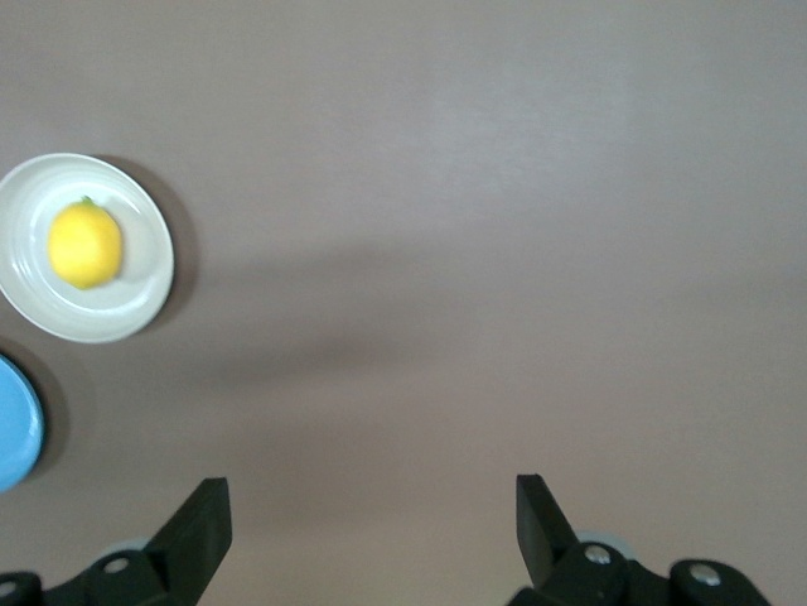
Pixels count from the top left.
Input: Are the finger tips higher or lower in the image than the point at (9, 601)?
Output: higher
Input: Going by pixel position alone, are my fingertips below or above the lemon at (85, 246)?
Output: below
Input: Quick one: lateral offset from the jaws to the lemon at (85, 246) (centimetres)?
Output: left 30.0
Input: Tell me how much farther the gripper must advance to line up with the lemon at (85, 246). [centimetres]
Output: 32.2
